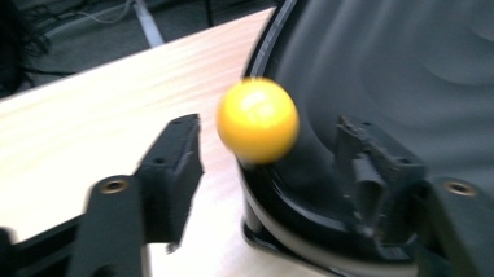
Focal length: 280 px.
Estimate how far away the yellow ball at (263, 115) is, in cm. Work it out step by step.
Actual span ≈ 3.6 cm
Endpoints: (231, 148), (286, 93)
Span in pixels = √((286 − 231)² + (148 − 93)²) = 78 px
Distance = focal length × actual span ÷ span in pixels = 280 × 3.6 ÷ 78 = 12.9 cm
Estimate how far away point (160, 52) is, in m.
0.357
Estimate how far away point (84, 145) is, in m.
0.273
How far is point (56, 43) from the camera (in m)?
1.456
